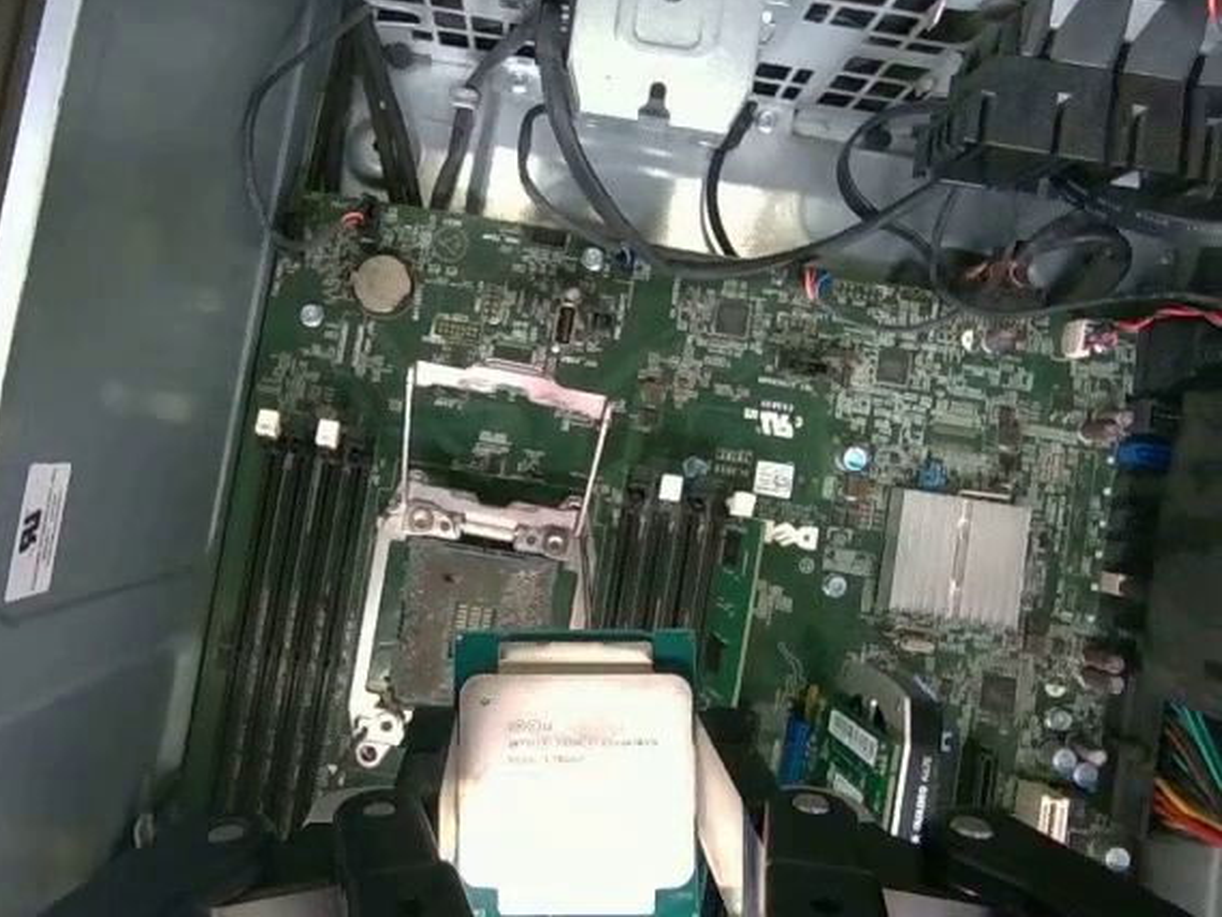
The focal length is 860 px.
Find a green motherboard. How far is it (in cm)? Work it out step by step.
Location: (819, 492)
Opposite edges: (230, 502), (1094, 620)
Size in pixels = √((1094 − 230)² + (620 − 502)²) = 872 px
Physical size ≈ 30.1 cm
Depth = focal length × physical size ÷ size in pixels = 860 × 30.1 ÷ 872 = 29.7 cm
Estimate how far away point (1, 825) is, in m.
0.19
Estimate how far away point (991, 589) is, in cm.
28.1
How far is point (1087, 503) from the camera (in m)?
0.29
